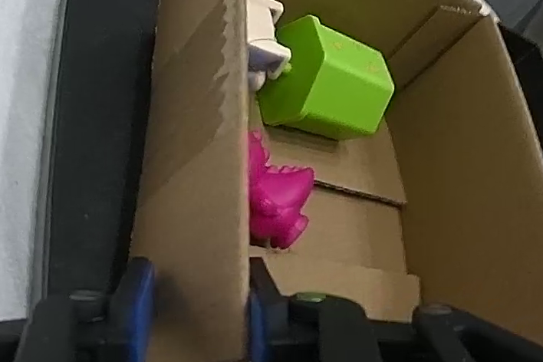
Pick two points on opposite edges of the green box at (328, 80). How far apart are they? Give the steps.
True size ≈ 5.1 cm
Edge pixels: (314, 133), (342, 34)
Size in pixels = √((342 − 314)² + (133 − 34)²) = 103 px
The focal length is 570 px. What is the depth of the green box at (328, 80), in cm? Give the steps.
Distance = focal length × true size / size in pixels = 570 × 5.1 / 103 = 28.2 cm
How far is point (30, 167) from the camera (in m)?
0.229
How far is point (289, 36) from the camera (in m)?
0.276
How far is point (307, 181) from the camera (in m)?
0.240
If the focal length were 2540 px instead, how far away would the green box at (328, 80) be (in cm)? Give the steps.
Distance = focal length × true size / size in pixels = 2540 × 5.1 / 103 = 125.8 cm
